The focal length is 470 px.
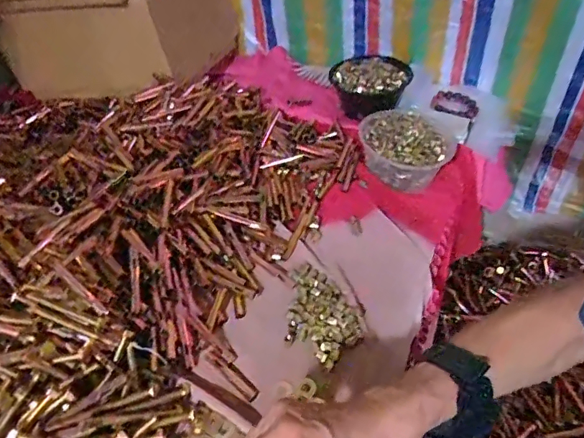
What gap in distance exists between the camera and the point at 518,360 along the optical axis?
403mm

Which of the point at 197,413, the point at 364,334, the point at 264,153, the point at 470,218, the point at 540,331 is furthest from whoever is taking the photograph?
the point at 470,218

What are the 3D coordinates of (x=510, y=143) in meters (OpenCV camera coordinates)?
(0.449, -0.154, 0.959)

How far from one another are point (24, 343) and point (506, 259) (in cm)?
106.1

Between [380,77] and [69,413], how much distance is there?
780mm

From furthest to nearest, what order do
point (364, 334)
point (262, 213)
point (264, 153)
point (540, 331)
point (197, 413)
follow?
point (264, 153), point (262, 213), point (364, 334), point (197, 413), point (540, 331)

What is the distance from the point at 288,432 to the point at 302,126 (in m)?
0.620

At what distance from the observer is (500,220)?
1.200 m

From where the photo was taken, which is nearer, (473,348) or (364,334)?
(473,348)

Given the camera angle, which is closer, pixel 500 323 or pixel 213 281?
pixel 500 323

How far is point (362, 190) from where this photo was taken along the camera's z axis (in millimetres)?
843

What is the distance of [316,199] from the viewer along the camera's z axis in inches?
31.97

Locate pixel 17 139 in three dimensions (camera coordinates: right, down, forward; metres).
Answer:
(-0.524, -0.152, 0.927)

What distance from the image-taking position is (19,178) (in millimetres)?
777

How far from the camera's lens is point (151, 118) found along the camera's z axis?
0.829 m

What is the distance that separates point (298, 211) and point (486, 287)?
1.926 ft

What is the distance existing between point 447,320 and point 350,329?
19.27 inches

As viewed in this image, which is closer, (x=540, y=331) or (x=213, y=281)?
(x=540, y=331)

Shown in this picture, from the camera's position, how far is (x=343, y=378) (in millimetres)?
560

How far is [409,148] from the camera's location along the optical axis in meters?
0.777

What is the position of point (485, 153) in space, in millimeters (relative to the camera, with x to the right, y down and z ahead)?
(398, -135, 959)

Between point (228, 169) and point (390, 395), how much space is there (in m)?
0.476

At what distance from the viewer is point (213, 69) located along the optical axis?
4.000 ft
